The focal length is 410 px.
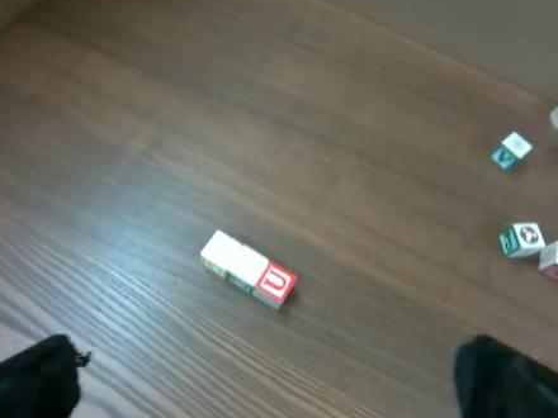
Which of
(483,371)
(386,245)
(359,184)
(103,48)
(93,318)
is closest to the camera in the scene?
(483,371)

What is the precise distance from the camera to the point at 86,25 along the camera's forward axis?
0.542m

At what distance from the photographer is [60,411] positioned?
0.290 ft

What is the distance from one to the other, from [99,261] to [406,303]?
1.034 feet

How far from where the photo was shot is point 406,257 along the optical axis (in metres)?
0.452

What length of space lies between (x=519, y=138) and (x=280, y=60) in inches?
12.66

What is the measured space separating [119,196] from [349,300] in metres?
0.266

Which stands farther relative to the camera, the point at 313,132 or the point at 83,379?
the point at 313,132

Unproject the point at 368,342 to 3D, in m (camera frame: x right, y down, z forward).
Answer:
(0.088, 0.132, 0.406)

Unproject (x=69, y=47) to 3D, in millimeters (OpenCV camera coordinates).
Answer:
(-268, -207, 521)

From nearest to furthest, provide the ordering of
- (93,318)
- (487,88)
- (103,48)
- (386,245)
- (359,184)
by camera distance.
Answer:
(93,318), (386,245), (359,184), (103,48), (487,88)

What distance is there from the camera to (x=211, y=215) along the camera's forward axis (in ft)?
1.454

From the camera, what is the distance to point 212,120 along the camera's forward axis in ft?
1.637

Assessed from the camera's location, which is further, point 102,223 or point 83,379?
point 102,223

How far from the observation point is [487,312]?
0.436 metres

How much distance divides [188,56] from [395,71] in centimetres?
28.4

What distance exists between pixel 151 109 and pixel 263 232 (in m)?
0.206

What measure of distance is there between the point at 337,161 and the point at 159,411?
32.5cm

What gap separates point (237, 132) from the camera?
0.496 meters

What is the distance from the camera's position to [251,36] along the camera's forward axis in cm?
57.2

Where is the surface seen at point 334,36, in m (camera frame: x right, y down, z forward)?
(0.079, -0.249, 0.593)

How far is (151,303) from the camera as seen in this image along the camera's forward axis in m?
0.395

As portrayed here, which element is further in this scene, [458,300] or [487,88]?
[487,88]
